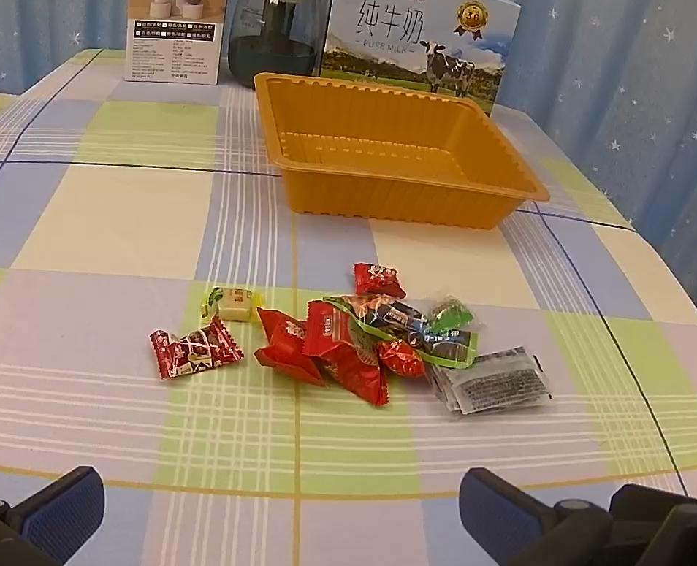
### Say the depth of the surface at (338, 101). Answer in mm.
607 millimetres.

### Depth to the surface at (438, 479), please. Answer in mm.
305 millimetres.

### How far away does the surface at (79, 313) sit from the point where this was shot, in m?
0.343 metres.

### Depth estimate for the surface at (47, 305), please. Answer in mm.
341 millimetres.

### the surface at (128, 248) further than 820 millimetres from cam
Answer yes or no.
No.

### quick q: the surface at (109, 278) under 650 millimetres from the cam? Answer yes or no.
Yes.

